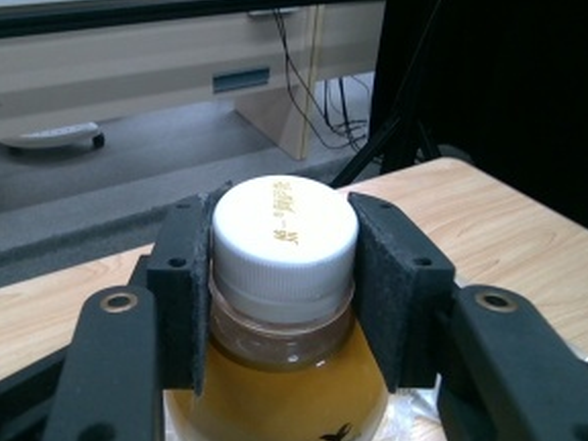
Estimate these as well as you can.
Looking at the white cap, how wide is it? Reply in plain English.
A grasp on the white cap requires a jaw opening of about 1.1 inches.
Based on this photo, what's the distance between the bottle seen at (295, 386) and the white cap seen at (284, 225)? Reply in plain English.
Measured point to point, the bottle seen at (295, 386) and the white cap seen at (284, 225) are 1.3 inches apart.
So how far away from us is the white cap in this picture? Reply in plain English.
The camera is separated from the white cap by 3.6 inches.
